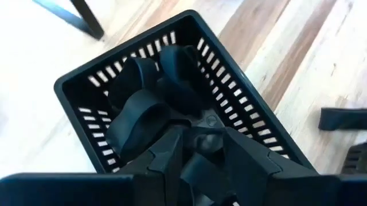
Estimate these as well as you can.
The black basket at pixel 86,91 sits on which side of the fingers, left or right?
Left.
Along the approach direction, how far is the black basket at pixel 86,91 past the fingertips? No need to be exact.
0.03 m.
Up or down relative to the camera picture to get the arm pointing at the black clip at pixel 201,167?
Down.
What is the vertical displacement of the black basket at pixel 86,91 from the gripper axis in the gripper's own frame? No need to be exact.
Up 0.02 m.
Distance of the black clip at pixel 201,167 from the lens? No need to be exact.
0.12 m.
